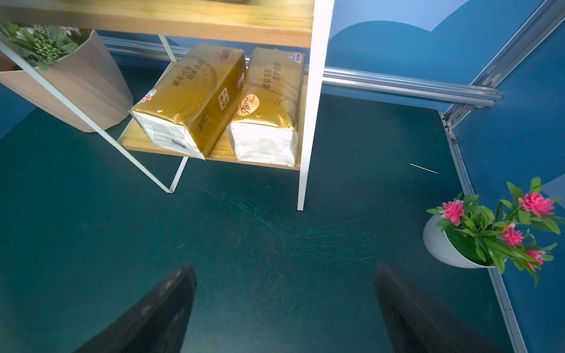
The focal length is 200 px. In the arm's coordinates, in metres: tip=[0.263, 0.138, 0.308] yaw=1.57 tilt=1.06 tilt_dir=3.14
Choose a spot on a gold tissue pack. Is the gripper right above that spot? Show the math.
Gold tissue pack: at (183, 114)
Where the gripper would land: (281, 305)
Gap right in the picture ≈ -0.117 m
Gap up in the picture ≈ 0.167 m
Picture right, in the arm's axes = (cos(yaw), sin(yaw)) = (cos(1.57), sin(1.57)) = (0.001, 1.000)
Picture up, in the arm's axes = (-sin(yaw), cos(yaw)) = (-1.000, 0.001)
Move = gap right · picture right + gap up · picture up = -0.117 · (0.001, 1.000) + 0.167 · (-1.000, 0.001) = (-0.167, -0.117) m
Goal = tip + move = (0.263, 0.138) + (-0.167, -0.117) = (0.096, 0.021) m
Length of the move = √((-0.167)² + (-0.117)²) = 0.204 m
Lined up (within 0.02 m)? 0.204 ≥ 0.02, so no
